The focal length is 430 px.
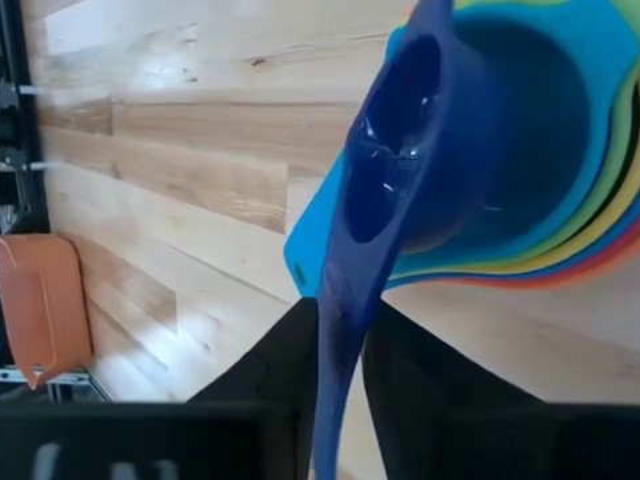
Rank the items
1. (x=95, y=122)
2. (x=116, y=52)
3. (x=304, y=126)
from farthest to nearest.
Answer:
(x=95, y=122) > (x=116, y=52) > (x=304, y=126)

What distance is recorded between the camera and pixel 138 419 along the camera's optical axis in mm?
34

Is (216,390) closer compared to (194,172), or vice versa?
(216,390)

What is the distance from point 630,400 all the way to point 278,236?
19.2 centimetres

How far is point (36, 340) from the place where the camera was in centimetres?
64.7

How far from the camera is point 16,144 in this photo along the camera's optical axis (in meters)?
0.620

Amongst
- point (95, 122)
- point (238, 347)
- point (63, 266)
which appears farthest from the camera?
point (63, 266)

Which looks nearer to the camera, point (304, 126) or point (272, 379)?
point (272, 379)

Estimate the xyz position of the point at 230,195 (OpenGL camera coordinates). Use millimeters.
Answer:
(-64, 32, -306)

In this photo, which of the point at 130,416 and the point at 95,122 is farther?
the point at 95,122

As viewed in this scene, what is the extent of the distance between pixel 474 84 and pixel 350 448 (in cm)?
23.7

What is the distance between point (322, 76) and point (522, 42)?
0.136 meters

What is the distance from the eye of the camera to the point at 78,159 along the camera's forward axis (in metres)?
0.518

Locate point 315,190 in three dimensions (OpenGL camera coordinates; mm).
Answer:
(-3, 28, -247)

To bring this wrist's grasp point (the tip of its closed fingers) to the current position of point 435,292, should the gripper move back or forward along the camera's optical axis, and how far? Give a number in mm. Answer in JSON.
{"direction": "forward", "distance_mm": 96}

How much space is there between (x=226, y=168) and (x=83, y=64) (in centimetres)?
28.2

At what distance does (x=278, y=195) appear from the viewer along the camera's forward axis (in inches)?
10.65

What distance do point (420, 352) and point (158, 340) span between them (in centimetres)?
41.6

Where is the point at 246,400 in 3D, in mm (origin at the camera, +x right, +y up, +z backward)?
(-10, -22, -58)

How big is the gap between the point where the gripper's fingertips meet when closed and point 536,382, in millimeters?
115

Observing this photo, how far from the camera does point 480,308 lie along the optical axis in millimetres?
191

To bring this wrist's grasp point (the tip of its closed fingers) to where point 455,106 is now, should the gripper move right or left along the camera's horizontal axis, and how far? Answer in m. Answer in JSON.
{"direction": "right", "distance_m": 0.021}

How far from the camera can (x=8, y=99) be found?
1.969ft

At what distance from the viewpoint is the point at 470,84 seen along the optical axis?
3.45 inches

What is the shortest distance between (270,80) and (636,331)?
21.5cm

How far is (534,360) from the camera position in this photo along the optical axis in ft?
0.586

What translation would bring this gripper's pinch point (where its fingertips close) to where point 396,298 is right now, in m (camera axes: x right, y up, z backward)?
(0.033, -0.010, -0.112)
